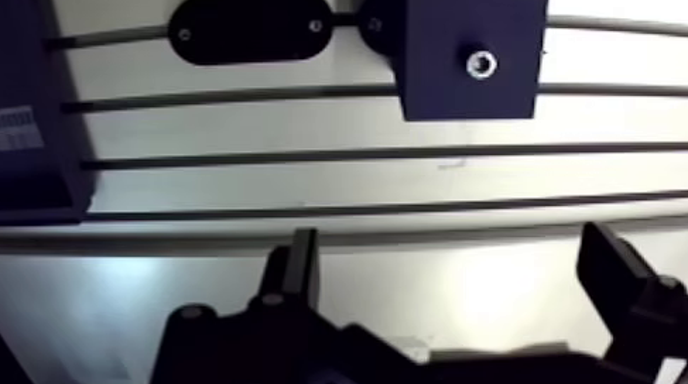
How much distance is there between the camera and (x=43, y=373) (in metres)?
0.523

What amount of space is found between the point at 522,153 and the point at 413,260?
12.2 cm

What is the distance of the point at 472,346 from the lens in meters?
0.504

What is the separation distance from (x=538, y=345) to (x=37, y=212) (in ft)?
1.558

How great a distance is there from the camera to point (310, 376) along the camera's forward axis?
106mm

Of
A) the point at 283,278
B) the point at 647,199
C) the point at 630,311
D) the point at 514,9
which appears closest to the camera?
the point at 630,311

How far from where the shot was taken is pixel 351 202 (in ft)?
1.344

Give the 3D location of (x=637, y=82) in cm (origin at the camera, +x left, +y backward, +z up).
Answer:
(-21.7, -35.2, 8.0)

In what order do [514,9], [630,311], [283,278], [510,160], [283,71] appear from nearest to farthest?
[630,311]
[283,278]
[514,9]
[283,71]
[510,160]

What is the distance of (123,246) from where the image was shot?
42.4cm

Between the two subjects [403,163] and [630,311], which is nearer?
[630,311]

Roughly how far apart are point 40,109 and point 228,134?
0.136 meters

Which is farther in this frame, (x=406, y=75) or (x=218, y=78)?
(x=218, y=78)

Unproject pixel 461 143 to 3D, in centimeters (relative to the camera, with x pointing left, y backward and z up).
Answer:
(-8.4, -38.2, 3.5)

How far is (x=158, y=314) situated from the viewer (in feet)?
1.516

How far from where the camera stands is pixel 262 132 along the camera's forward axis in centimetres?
37.3

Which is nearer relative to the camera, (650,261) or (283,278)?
(283,278)

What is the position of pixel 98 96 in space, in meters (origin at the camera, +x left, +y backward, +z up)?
(0.174, -0.352, 0.066)

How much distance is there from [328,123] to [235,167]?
0.076 metres

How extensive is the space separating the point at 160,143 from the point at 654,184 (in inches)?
15.68

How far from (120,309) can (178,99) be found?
8.61 inches

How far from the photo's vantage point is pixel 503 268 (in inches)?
17.44

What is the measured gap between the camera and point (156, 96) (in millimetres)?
360
